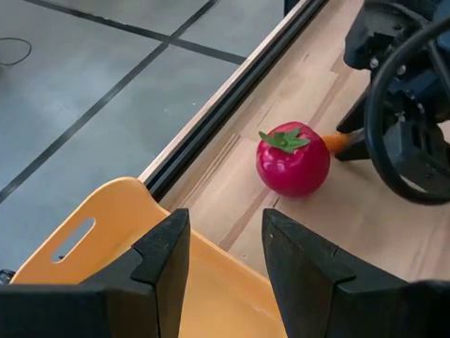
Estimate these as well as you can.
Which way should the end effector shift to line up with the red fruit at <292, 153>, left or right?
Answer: right
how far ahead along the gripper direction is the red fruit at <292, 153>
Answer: 15.7 cm
